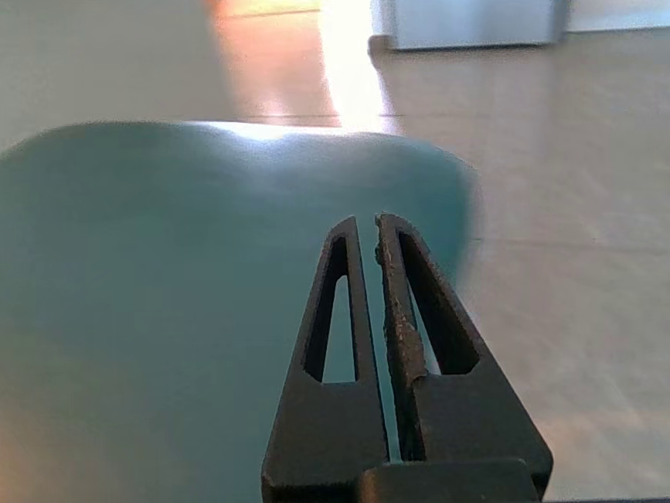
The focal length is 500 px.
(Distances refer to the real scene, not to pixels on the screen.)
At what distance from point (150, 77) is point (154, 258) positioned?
0.63 metres

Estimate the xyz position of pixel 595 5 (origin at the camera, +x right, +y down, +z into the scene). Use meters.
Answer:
(0.957, -0.902, 1.797)

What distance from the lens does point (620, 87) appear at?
5.163 ft

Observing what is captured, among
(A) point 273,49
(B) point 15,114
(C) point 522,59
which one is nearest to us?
(B) point 15,114

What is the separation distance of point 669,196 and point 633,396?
0.59 m

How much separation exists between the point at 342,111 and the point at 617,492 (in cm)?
137.5

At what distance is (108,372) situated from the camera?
0.23 metres

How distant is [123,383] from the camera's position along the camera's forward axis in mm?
224

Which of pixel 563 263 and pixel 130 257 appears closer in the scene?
pixel 130 257

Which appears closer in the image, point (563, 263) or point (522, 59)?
point (563, 263)

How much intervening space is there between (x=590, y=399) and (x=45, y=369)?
84.5 centimetres

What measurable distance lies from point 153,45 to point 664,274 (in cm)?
105.8

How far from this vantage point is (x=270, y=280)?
261mm

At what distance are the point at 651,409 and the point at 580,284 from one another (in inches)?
11.24

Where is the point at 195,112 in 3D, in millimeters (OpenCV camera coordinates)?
(-264, -262, 935)

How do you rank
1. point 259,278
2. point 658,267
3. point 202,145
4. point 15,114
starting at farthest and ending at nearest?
1. point 658,267
2. point 15,114
3. point 202,145
4. point 259,278

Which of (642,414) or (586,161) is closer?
(642,414)

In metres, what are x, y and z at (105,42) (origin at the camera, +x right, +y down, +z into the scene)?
(-0.333, -0.303, 0.714)

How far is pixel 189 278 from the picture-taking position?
26.8 centimetres

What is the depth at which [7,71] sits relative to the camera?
58.6cm

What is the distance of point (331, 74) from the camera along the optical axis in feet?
6.53

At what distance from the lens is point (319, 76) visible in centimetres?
199.5

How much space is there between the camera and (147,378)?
0.737 ft
